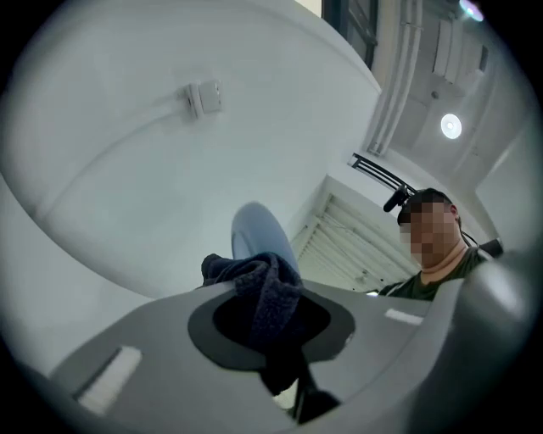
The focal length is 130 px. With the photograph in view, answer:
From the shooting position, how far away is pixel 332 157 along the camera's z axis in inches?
45.80

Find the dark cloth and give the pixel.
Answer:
(265, 292)

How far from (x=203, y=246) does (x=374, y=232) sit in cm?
196.9

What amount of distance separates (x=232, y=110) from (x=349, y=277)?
10.594 ft

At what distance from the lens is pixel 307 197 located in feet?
4.26

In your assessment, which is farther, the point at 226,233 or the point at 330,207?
the point at 330,207

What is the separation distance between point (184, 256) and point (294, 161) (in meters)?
0.77

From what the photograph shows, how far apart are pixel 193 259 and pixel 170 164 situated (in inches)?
18.18

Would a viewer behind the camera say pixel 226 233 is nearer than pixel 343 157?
Yes

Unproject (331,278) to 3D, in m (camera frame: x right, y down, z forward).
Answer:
(1.675, 1.645, 2.902)

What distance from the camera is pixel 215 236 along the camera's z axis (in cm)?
59.5

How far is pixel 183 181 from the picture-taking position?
0.34m

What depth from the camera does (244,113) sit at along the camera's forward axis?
345 mm

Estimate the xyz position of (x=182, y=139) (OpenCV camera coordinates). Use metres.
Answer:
(-0.217, -0.197, 0.271)

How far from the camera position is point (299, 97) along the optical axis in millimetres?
443

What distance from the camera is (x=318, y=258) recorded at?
288.0 centimetres

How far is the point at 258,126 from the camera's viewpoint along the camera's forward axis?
1.351 ft

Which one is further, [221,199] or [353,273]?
[353,273]
